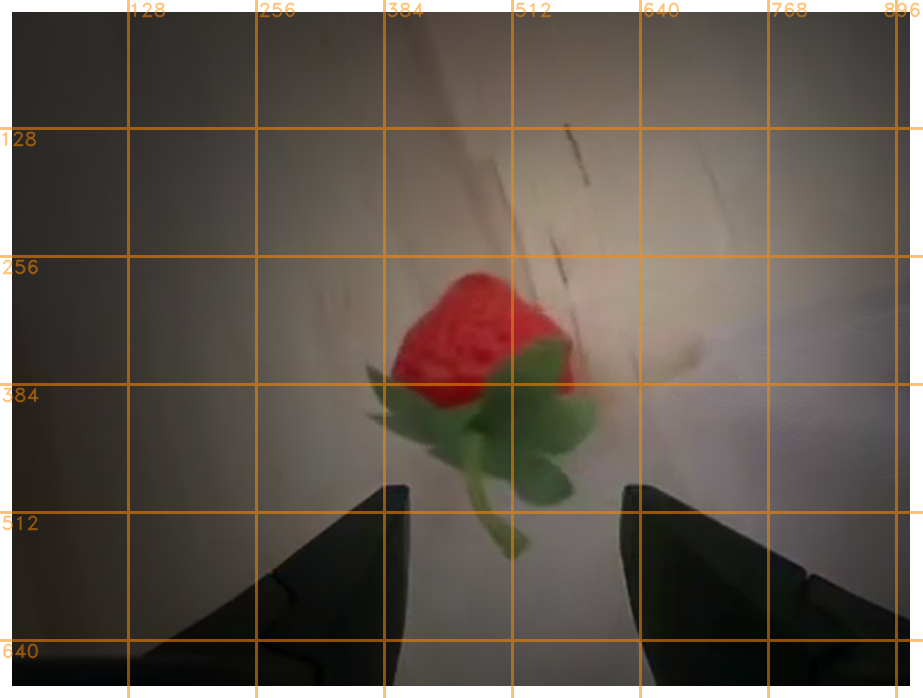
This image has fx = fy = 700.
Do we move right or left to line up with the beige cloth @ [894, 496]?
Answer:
Right
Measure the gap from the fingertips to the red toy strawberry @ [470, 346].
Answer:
28 mm
